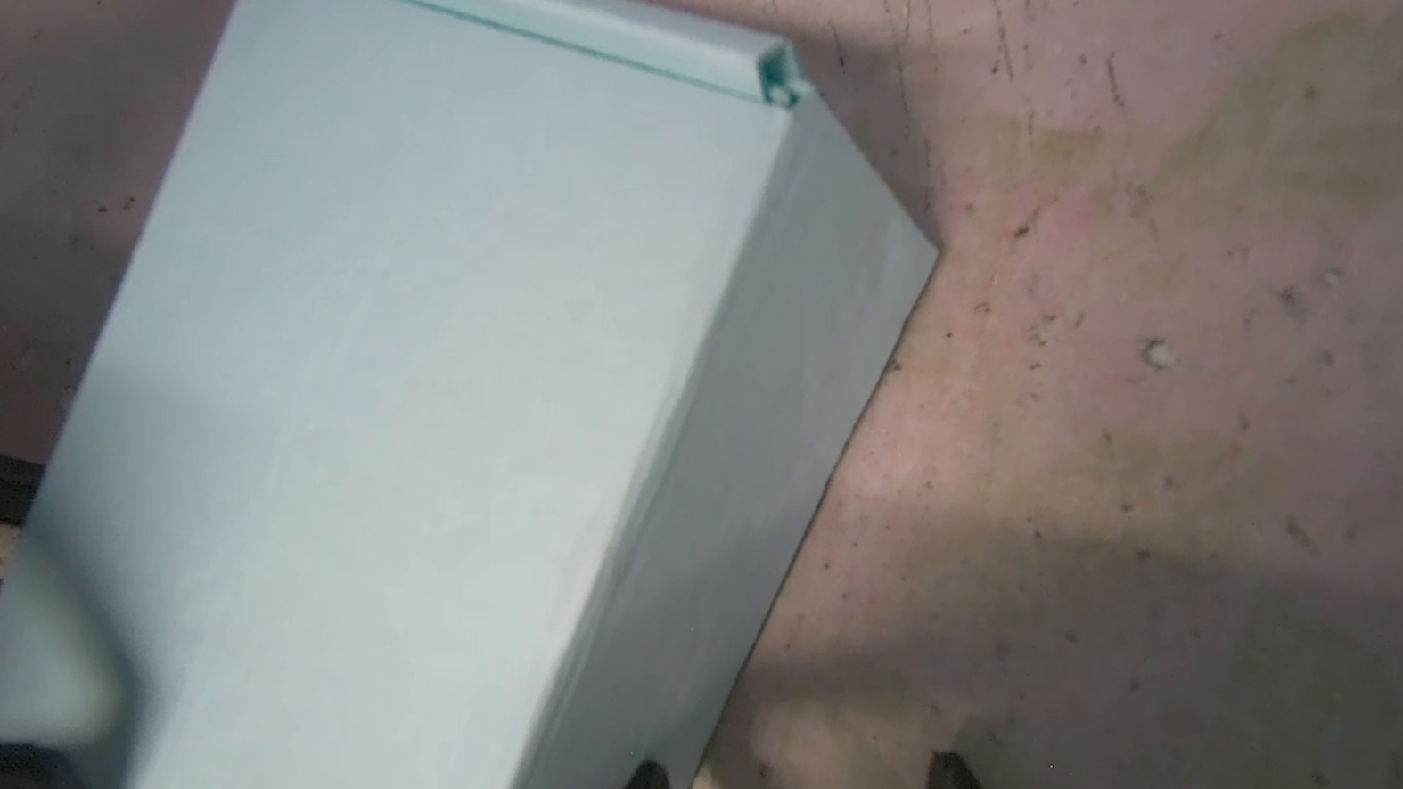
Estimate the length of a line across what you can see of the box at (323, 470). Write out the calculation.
True size ≈ 12.3 cm
Opposite edges: (85, 374), (754, 644)
Apparent size = √((754 - 85)² + (644 - 374)²) = 721 px
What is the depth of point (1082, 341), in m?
0.100
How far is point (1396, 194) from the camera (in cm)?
9.1
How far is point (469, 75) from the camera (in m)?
0.091
